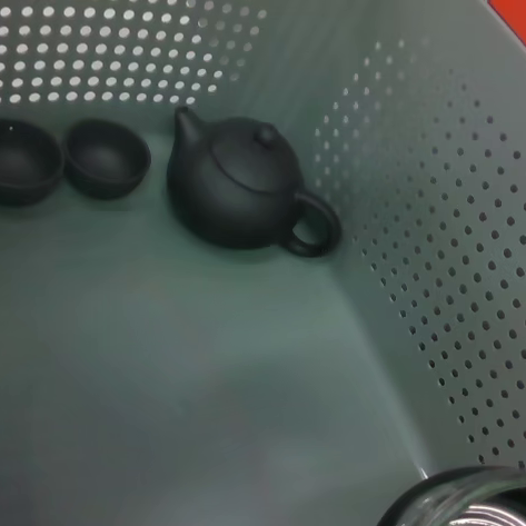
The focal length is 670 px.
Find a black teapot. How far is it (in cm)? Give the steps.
Pixel: (238, 194)
Edge pixels: (248, 248), (265, 124)
Size in pixels = √((265 - 248)² + (248 - 124)²) = 125 px
Actual size ≈ 6.9 cm
Depth = focal length × actual size / size in pixels = 670 × 6.9 / 125 = 37.0 cm
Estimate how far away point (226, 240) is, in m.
0.375
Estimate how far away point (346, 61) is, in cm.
36.3
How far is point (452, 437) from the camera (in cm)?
34.4
